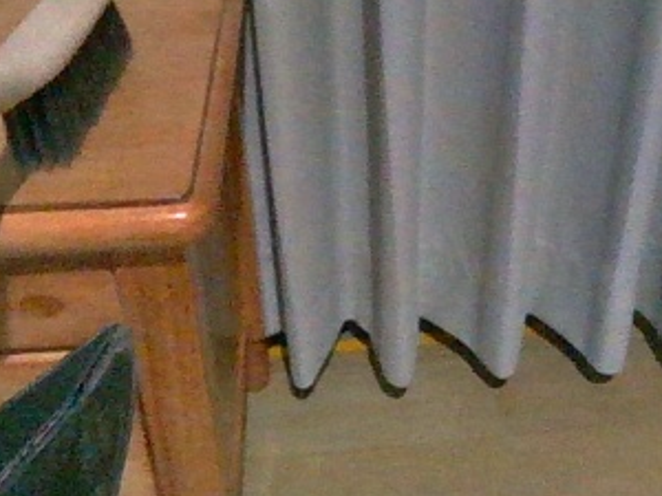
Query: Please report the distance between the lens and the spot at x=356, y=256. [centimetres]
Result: About 101.5 cm
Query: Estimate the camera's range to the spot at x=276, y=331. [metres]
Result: About 1.080 m
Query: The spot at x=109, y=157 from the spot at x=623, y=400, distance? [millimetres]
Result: About 738 mm
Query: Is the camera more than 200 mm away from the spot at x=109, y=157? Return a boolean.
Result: True
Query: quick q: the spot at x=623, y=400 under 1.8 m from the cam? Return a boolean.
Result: True
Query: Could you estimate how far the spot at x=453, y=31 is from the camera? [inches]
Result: About 32.8 in
